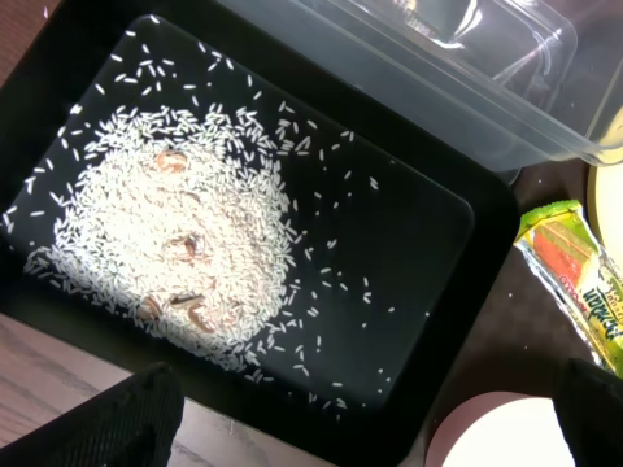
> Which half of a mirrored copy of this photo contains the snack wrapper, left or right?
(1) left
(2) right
(1) left
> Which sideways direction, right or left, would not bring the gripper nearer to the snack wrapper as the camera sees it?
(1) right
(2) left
(2) left
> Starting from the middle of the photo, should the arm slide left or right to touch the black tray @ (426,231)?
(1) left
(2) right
(2) right
